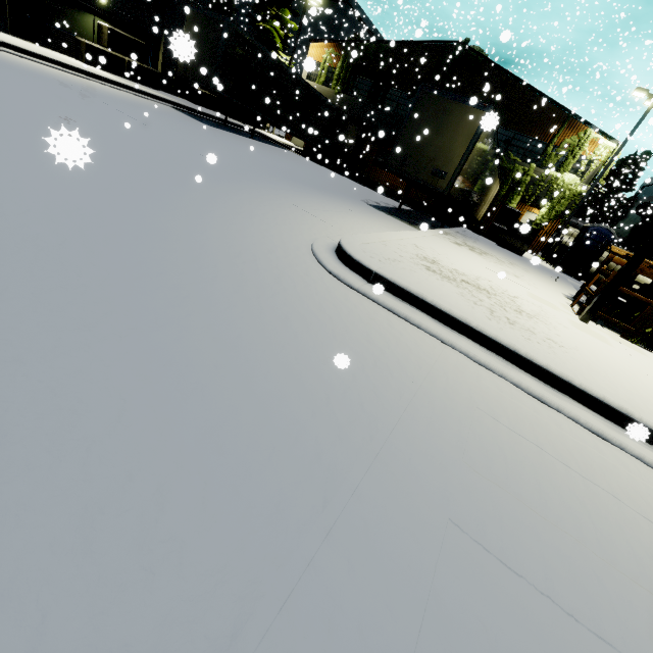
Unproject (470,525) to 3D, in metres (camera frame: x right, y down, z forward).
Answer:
(0.85, 1.17, 1.92)

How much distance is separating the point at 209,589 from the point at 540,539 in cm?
197

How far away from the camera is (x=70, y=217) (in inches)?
128

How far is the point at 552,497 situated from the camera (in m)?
2.38

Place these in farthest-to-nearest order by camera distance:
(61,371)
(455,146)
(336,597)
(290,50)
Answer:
(290,50) → (455,146) → (61,371) → (336,597)

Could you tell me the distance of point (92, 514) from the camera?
130 centimetres

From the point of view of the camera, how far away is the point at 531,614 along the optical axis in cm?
161

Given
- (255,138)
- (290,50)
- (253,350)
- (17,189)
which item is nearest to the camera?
(253,350)

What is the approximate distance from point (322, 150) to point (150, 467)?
27.9 m

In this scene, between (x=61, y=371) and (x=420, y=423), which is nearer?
(x=61, y=371)

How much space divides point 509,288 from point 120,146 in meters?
8.66

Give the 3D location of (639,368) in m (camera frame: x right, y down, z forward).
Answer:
(5.34, 0.72, 5.57)

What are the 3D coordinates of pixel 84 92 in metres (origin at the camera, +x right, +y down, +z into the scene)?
(-7.67, -7.41, 10.33)

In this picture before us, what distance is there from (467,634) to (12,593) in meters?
1.74

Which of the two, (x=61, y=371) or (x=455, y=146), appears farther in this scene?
(x=455, y=146)

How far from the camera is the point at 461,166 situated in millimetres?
11109

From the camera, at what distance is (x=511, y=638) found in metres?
1.48

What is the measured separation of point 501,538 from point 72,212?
4.60m

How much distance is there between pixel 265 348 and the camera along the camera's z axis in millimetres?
2615

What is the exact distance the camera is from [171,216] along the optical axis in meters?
4.21

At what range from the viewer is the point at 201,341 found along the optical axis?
240 centimetres

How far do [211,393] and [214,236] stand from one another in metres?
2.80

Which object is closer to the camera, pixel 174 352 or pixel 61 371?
pixel 61 371
